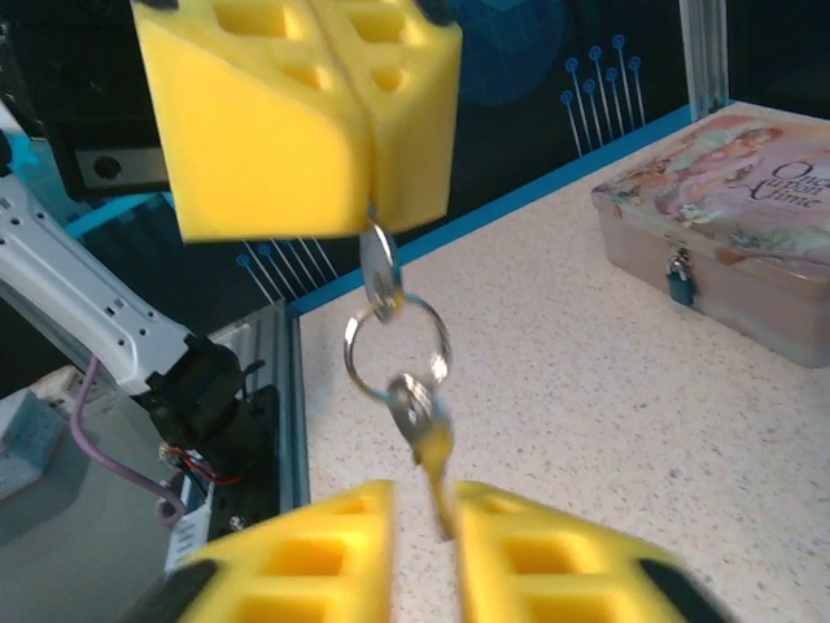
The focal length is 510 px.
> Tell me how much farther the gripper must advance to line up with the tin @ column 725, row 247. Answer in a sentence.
In the pointing direction, the distance still to close between the jaws and the tin is 29.8 cm.
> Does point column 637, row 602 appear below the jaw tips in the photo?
Yes.
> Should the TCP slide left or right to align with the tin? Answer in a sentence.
With respect to the fingers, the tin is located on the right.
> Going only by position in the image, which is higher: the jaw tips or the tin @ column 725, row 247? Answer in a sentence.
The tin @ column 725, row 247 is higher in the image.
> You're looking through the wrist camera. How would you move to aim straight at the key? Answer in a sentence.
Before approaching the key, the arm must first move 0.7 cm to the left and 4.6 cm up.
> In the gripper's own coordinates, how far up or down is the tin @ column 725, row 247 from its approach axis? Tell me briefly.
It's 4.9 cm down.
